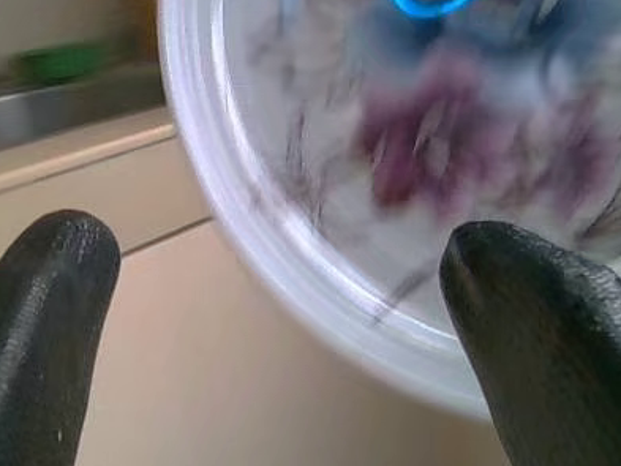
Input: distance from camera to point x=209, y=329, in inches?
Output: 22.1 in
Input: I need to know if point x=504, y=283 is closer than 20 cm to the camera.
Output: Yes
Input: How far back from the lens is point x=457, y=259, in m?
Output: 0.103 m
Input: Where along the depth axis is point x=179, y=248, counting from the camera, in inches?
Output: 20.6 in
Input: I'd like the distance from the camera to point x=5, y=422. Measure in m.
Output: 0.060 m
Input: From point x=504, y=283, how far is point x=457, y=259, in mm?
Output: 15 mm
